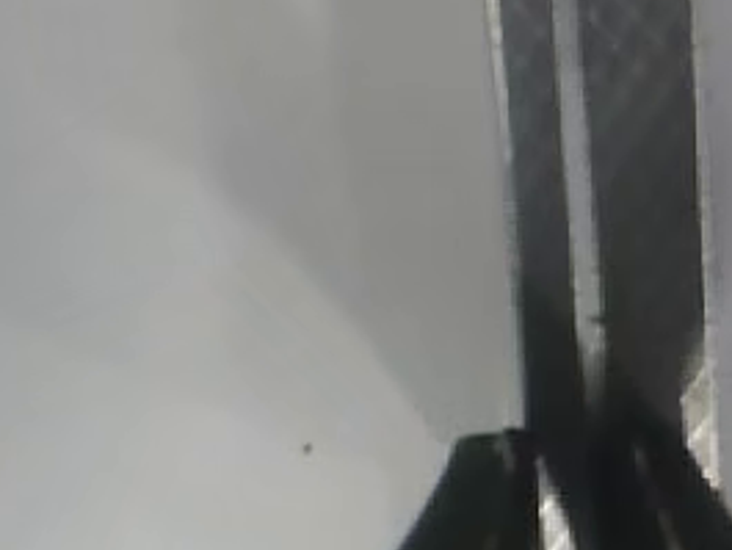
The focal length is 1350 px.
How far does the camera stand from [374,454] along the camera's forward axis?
13.1 cm

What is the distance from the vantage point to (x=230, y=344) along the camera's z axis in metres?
0.13

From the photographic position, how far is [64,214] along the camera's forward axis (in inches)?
4.96

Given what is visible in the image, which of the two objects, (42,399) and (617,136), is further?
(42,399)

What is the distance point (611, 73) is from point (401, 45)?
0.059 feet

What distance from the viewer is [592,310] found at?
0.12 m

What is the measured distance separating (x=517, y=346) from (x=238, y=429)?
0.03m

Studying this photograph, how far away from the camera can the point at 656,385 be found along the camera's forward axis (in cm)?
12.1

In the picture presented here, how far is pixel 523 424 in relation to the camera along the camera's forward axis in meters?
0.13

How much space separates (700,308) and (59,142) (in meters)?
0.06

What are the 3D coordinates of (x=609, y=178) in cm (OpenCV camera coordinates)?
(2.1, -0.8, 11.4)

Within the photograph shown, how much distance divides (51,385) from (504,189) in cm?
4.7

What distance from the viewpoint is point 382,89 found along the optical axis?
0.12m

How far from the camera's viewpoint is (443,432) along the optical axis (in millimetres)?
129

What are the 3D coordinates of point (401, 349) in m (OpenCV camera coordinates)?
(0.003, 0.007, 0.126)

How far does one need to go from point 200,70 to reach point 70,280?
0.94 inches

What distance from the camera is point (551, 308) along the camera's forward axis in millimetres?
120

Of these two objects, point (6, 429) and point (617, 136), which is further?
point (6, 429)

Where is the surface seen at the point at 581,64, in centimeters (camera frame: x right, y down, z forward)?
(1.8, -1.7, 11.0)
